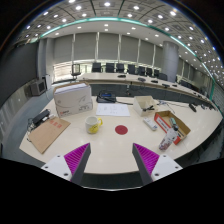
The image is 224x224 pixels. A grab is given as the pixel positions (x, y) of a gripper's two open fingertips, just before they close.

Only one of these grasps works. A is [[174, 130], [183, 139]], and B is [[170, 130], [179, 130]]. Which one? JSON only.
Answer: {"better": "B", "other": "finger_hits_object"}

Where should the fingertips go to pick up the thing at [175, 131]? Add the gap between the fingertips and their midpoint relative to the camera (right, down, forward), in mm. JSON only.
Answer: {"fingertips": [[169, 126], [179, 134]], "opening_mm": 83, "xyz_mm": [343, 104, 381]}

